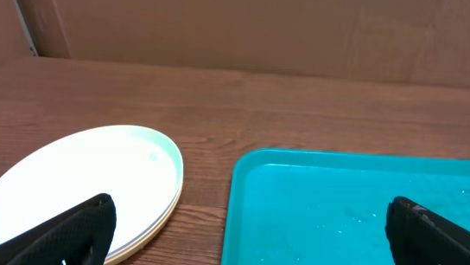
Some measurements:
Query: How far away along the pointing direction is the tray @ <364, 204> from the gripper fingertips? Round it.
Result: 6 inches forward.
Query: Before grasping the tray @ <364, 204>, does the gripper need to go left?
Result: No.
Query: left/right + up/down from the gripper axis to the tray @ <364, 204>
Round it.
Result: 5 inches right and 6 inches down.
